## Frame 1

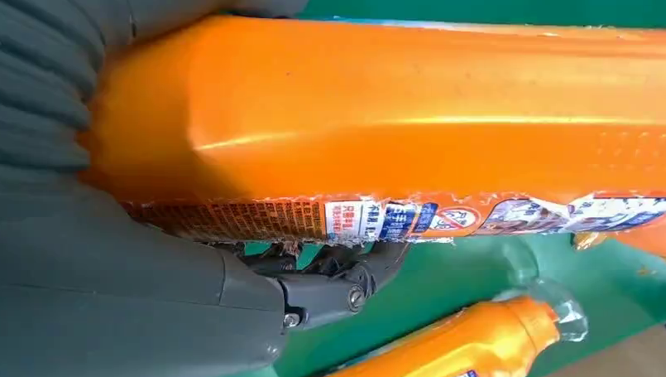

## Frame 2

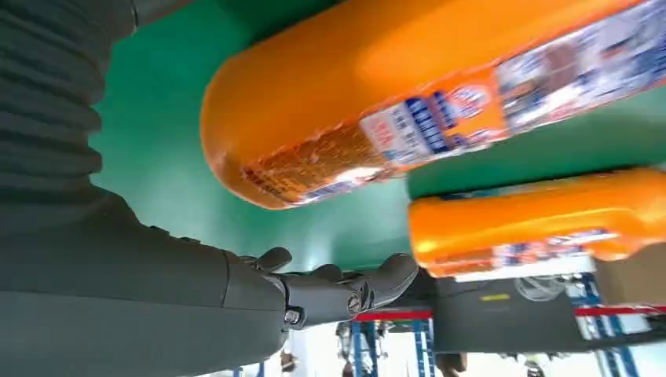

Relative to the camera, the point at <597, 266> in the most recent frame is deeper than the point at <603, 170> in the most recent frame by 370 millimeters.
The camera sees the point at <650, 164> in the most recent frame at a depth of 312 millimeters.
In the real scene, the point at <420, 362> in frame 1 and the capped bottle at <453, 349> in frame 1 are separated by 33 millimeters, point to point.
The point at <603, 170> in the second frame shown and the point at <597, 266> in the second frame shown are 500 millimeters apart.
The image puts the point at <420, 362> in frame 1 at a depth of 321 millimeters.
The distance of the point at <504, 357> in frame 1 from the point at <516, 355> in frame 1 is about 11 millimeters.
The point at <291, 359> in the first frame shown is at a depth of 323 millimeters.
